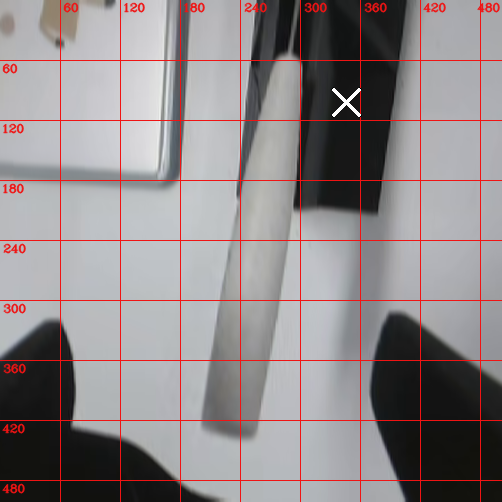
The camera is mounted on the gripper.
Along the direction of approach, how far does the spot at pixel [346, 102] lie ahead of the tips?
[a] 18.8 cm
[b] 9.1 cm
a
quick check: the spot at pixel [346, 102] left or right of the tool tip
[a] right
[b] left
a
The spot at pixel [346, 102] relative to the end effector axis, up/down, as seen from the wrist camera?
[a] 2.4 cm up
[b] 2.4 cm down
a
